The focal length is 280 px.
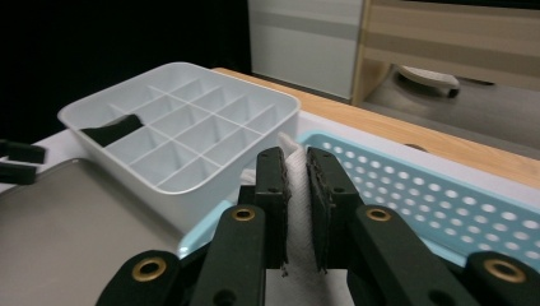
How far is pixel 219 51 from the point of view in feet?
5.030

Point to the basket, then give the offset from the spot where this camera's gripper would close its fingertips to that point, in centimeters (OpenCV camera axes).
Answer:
(408,191), offset (13.8, 3.5, 17.9)

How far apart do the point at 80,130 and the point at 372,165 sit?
1.278ft

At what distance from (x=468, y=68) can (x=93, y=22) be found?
1.542 m

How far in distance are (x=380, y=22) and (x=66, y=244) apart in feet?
4.710

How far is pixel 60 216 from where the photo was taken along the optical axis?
35.7cm

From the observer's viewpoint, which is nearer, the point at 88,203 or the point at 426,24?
the point at 88,203

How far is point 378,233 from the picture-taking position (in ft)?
0.209

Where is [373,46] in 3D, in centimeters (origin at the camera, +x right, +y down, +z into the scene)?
(52.4, -53.2, 137.9)

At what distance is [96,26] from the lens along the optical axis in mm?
1023

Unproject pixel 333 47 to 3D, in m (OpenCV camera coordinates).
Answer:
(0.340, -0.559, 1.469)

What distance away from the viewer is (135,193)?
35.7cm

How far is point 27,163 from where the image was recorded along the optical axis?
36.6 cm

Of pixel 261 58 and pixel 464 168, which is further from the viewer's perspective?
pixel 261 58

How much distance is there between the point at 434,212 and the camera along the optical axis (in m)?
0.283

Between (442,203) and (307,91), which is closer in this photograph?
(442,203)

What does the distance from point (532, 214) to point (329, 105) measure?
38.9cm

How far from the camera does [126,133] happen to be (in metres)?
0.400
